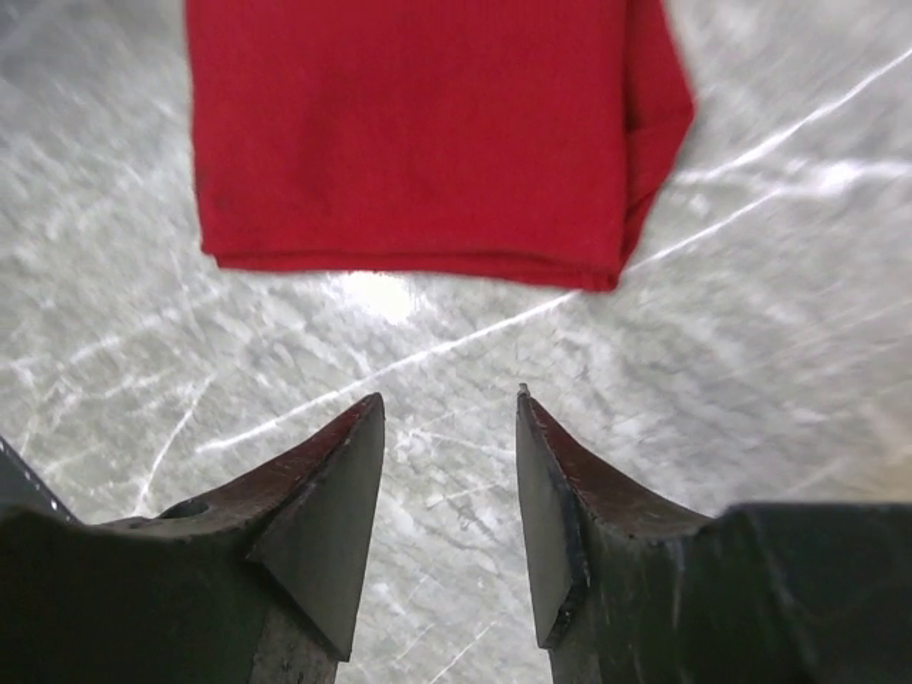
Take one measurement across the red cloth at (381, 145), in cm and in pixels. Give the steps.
Real size ≈ 21.9 cm
Opposite edges: (194, 145), (679, 145)
Size in the image = 679 - 194 = 485 px
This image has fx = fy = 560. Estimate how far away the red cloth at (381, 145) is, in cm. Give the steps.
Distance = focal length * real size / size in the image = 560 * 21.9 / 485 = 25.3 cm
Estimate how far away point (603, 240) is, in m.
0.232
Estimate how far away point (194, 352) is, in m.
0.317
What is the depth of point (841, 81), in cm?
22.8
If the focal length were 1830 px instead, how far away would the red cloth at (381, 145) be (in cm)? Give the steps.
Distance = focal length * real size / size in the image = 1830 * 21.9 / 485 = 82.6 cm
